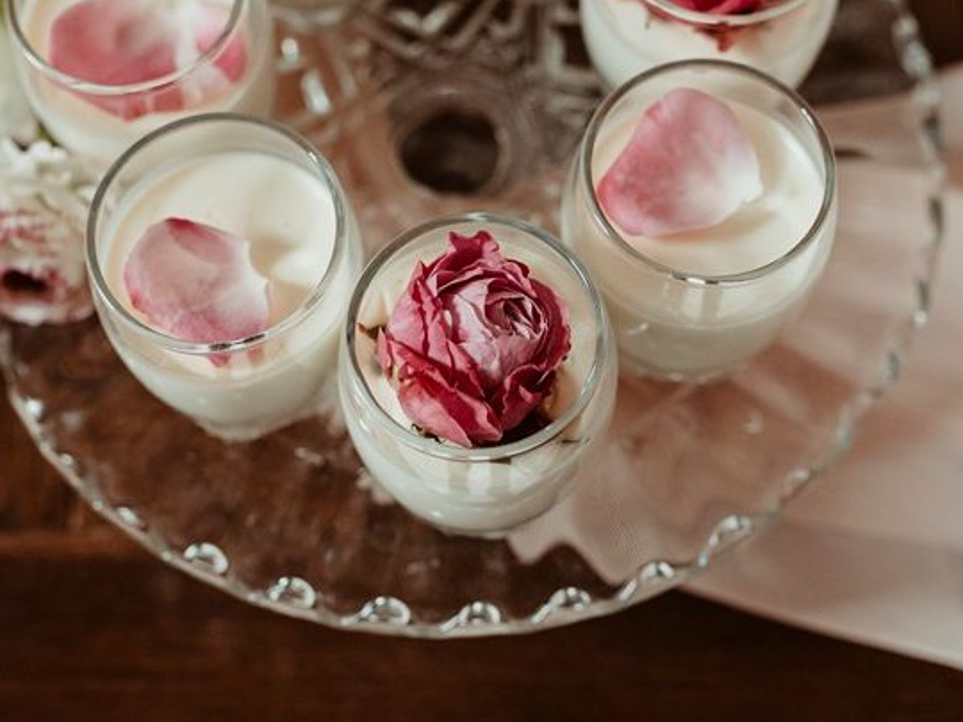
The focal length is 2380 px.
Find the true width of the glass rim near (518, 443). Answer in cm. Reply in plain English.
Close to 6.5 centimetres.
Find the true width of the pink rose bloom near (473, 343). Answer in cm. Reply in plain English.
Close to 5.1 centimetres.
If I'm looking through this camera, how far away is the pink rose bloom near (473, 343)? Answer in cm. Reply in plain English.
Estimated at 58.0 centimetres.
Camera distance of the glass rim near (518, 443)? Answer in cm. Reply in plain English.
Its depth is about 57.9 centimetres.
